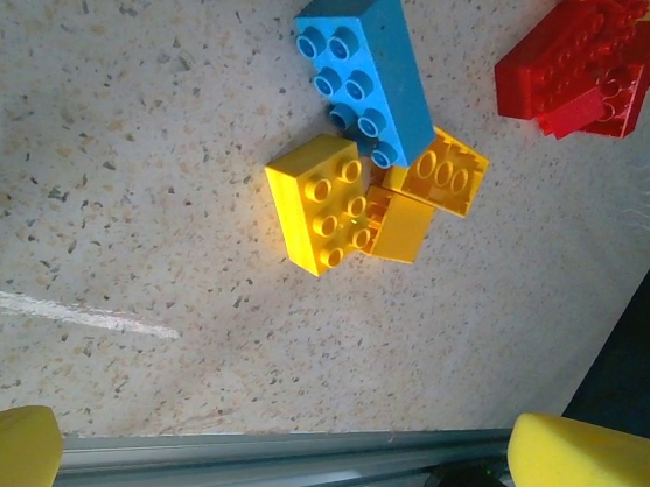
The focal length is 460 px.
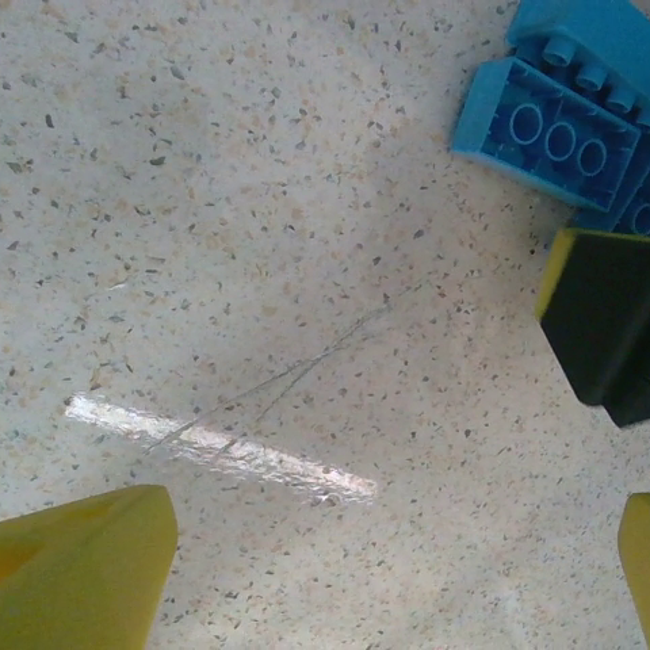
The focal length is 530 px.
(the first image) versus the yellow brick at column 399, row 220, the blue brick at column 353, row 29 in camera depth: closer
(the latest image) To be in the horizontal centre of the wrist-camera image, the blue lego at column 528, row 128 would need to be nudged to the left.
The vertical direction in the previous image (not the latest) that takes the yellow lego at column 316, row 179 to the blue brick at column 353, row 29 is up.
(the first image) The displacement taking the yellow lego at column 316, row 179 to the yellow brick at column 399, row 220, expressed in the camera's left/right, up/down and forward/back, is 4.4 cm to the right, 1.0 cm down and 5.2 cm forward.
